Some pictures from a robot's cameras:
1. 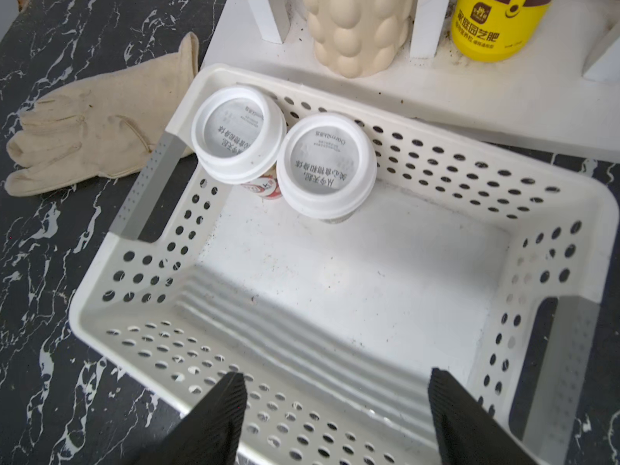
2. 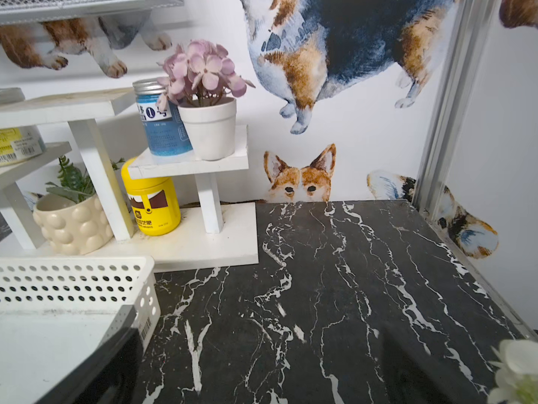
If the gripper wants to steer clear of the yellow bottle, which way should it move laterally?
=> Right.
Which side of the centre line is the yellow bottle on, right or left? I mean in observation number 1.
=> Right.
